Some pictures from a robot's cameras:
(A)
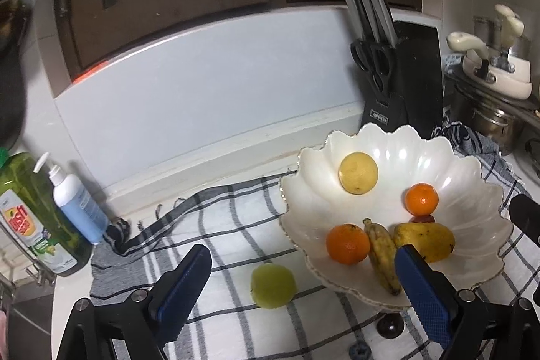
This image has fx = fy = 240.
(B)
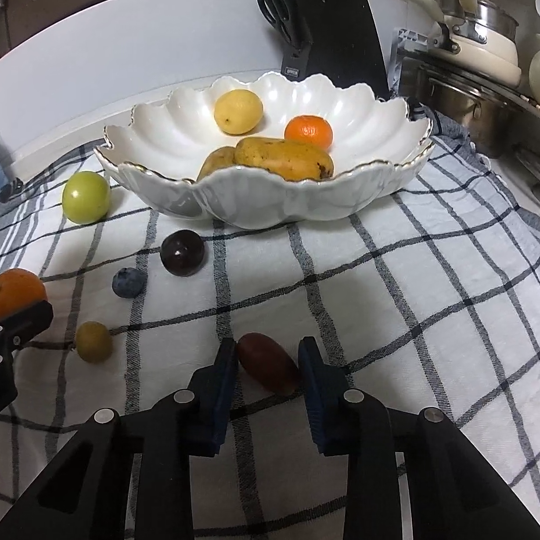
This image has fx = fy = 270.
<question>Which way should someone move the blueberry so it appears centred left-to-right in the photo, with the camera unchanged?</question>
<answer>right</answer>
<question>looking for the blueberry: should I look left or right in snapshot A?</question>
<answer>right</answer>
